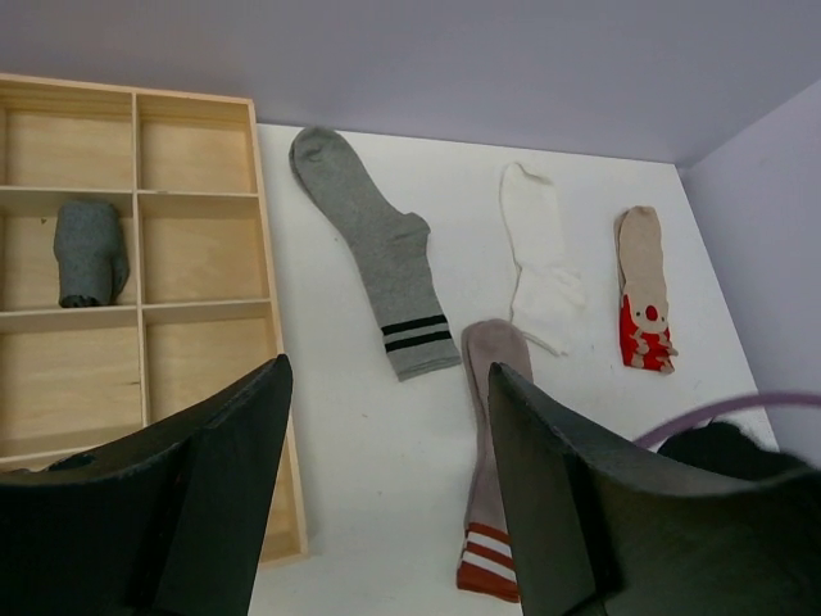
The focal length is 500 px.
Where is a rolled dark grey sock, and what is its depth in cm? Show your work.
Pixel: (89, 250)
Endpoints: (88, 201), (94, 306)
Size in pixels = √((94 - 88)² + (306 - 201)²) = 105 px
Physical size ≈ 9.3 cm
Distance from the camera = focal length · physical size / size in pixels = 500 · 9.3 / 105 = 44.3 cm
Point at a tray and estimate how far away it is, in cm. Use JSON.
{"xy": [270, 321], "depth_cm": 47.1}
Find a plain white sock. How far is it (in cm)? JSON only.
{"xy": [538, 257], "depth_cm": 64.8}
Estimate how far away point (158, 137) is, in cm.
51.3
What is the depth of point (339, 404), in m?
0.50
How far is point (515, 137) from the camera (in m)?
0.68
